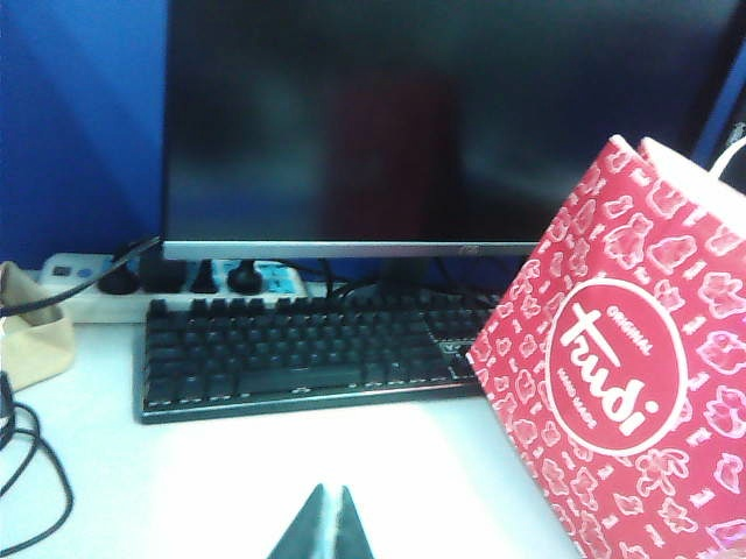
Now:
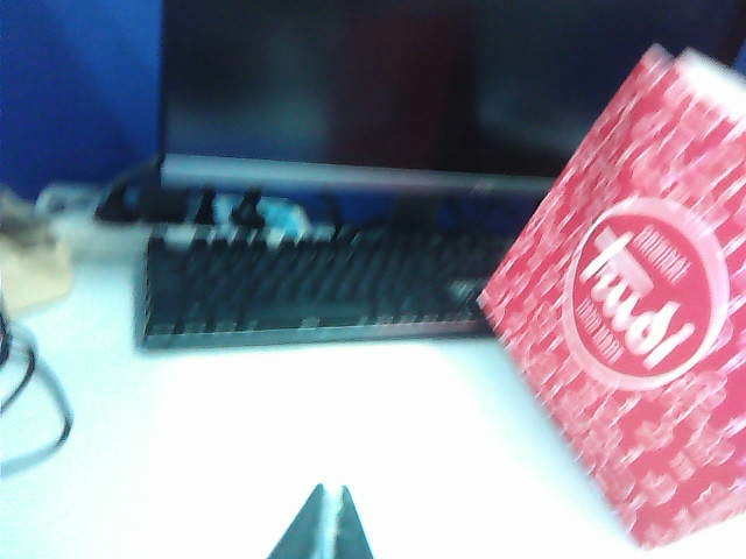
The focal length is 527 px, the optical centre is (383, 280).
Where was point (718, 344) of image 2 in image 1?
[681, 420]
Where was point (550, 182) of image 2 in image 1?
[531, 247]
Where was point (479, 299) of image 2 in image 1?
[466, 358]
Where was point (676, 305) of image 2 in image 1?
[643, 380]
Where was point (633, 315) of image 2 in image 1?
[606, 386]
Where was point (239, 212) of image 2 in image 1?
[236, 276]
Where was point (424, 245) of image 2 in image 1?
[414, 304]
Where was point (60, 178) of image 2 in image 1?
[64, 251]
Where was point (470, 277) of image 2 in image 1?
[456, 337]
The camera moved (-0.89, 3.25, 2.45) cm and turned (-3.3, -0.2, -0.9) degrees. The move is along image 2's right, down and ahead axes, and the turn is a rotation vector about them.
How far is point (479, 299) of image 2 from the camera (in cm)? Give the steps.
Match in image 1: (466, 358)
Lens distortion: small
Without the rotation = (466, 358) rotated by (3.3, 0.2, 0.9) degrees = (466, 329)
Shift in y = 329 - 299 = 30 px
Pixels from centre = 329 - 280 = 49 px
Depth = (focal length * move down - pixels from centre * move ahead) / shift = (527 * 3.25 - 49 * 2.45) / 30 = (1712.75 - 120.05) / 30 = 1592.7 / 30 = 53.1 cm
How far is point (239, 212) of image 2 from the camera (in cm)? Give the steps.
Match in image 1: (236, 276)
Lens distortion: small
Without the rotation = (236, 276) rotated by (3.3, 0.2, 0.9) degrees = (238, 243)
Shift in y = 243 - 212 = 31 px
Pixels from centre = 243 - 280 = -37 px
Depth = (focal length * move down - pixels from centre * move ahead) / shift = (527 * 3.25 - (-37) * 2.45) / 31 = (1712.75 - (-90.65)) / 31 = 1803.4 / 31 = 58.2 cm
